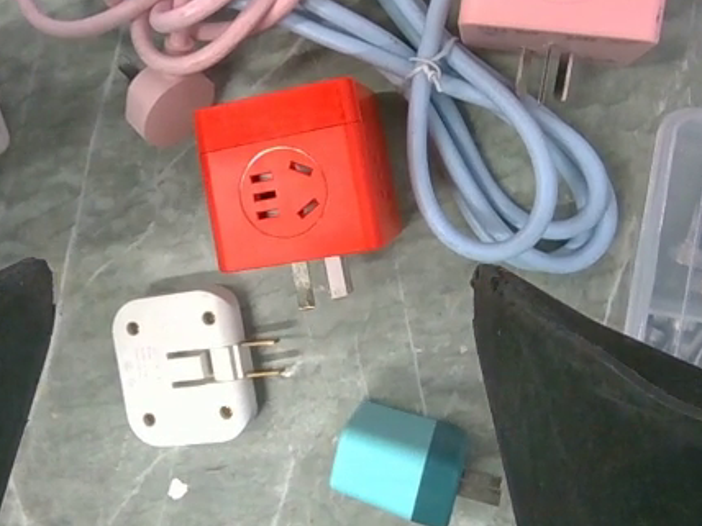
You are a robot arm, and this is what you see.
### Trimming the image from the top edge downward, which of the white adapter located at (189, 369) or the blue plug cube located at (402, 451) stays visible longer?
the blue plug cube

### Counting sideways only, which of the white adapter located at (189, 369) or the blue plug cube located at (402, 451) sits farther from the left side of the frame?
the blue plug cube

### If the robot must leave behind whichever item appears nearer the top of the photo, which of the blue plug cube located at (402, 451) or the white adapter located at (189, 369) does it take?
the blue plug cube

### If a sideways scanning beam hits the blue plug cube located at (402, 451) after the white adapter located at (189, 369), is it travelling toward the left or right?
right

